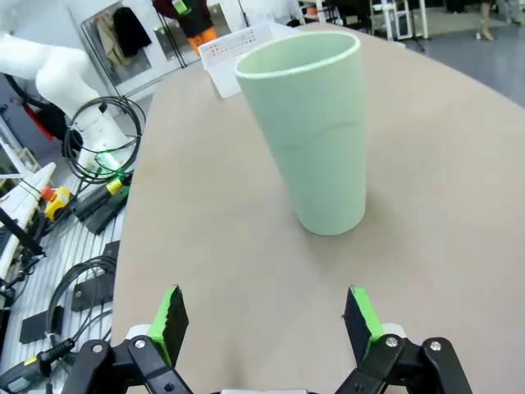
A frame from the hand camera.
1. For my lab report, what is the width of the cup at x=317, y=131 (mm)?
Around 73 millimetres, I'd say.
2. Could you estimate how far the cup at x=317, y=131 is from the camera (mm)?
Looks like 178 millimetres.
